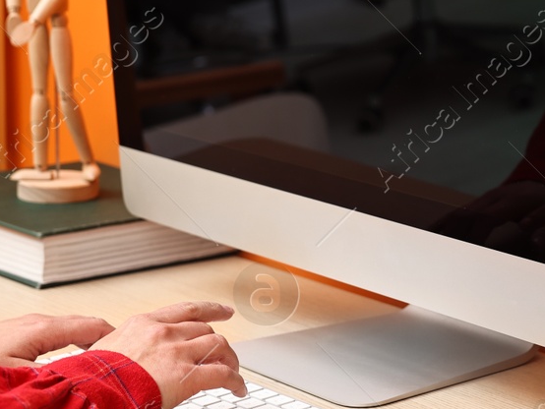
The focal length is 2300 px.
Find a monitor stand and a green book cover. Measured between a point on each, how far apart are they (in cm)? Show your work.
Monitor stand: at (382, 357), depth ≈ 171.2 cm
Green book cover: at (17, 210), depth ≈ 196.9 cm
Difference in the image plane ≈ 33.6 cm
Depth difference = 196.9 - 171.2 = 25.7 cm
Total distance = √(difference in the image plane² + depth difference²) = √(33.6² + 25.7²) = 42.3 cm
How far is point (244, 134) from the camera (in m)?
1.814
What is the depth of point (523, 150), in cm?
156.3
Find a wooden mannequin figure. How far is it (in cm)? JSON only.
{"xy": [48, 34], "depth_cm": 202.9}
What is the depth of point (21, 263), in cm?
191.6
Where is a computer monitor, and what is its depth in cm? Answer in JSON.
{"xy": [377, 8], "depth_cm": 165.9}
